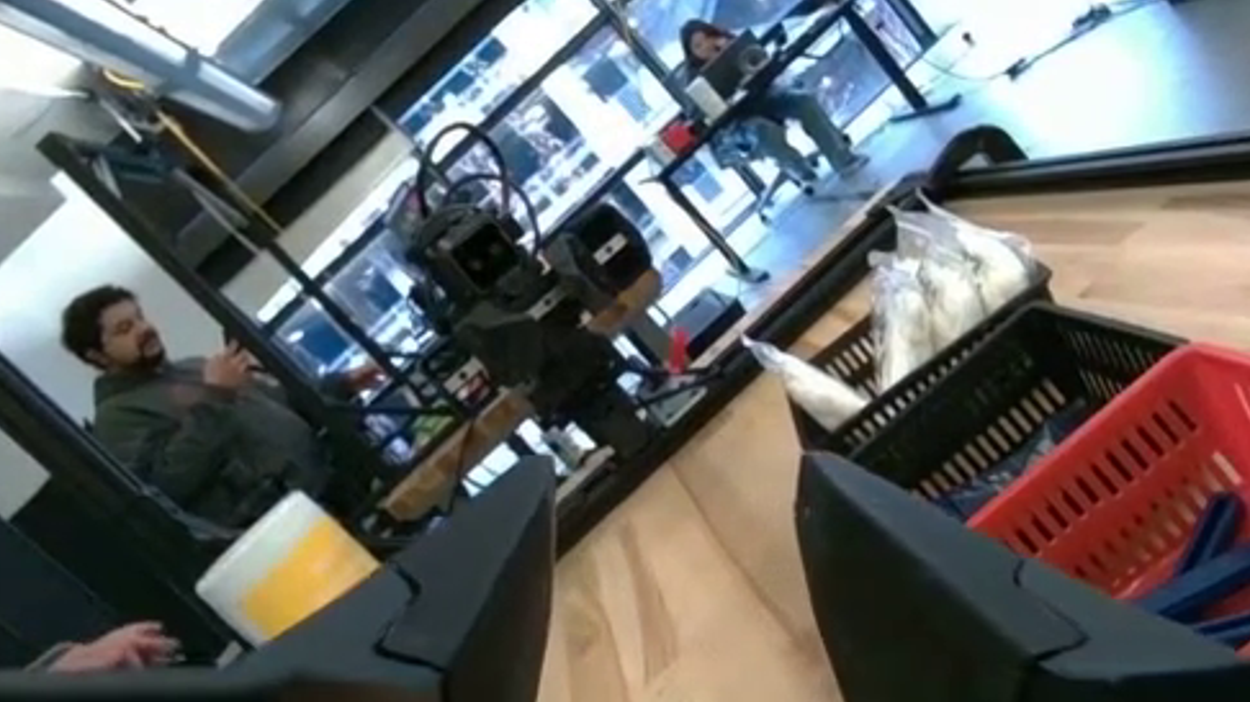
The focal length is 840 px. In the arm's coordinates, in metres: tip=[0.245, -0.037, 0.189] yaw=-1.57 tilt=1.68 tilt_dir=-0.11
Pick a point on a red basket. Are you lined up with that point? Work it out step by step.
Red basket: pixel (1230, 423)
Going straight down, the gripper lands: below the image
Offset right in the image ≈ 0.121 m
Offset up in the image ≈ 0.177 m
Image right, in the arm's axes = (cos(yaw), sin(yaw)) = (cos(-1.57), sin(-1.57)) = (0.001, -1.000)
Image up, in the arm's axes = (-sin(yaw), cos(yaw)) = (1.000, 0.001)
Move = offset right × image right + offset up × image up = 0.121 × (0.001, -1.000) + 0.177 × (1.000, 0.001) = (0.177, -0.121) m
Goal = tip + move = (0.245, -0.037) + (0.177, -0.121) = (0.422, -0.158) m
Length of the move = √(0.177² + (-0.121)²) = 0.214 m
Lined up (within 0.02 m)? 0.214 ≥ 0.02, so no
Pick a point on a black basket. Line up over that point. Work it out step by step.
Black basket: pixel (1060, 361)
Going straight down, the gripper lands: below the image
Offset right in the image ≈ 0.118 m
Offset up in the image ≈ 0.285 m
Image right, in the arm's axes = (cos(yaw), sin(yaw)) = (cos(-1.57), sin(-1.57)) = (0.001, -1.000)
Image up, in the arm's axes = (-sin(yaw), cos(yaw)) = (1.000, 0.001)
Move = offset right × image right + offset up × image up = 0.118 × (0.001, -1.000) + 0.285 × (1.000, 0.001) = (0.285, -0.118) m
Goal = tip + move = (0.245, -0.037) + (0.285, -0.118) = (0.530, -0.155) m
Length of the move = √(0.285² + (-0.118)²) = 0.308 m
Lined up to begin with (within 0.02 m)? 0.308 ≥ 0.02, so no
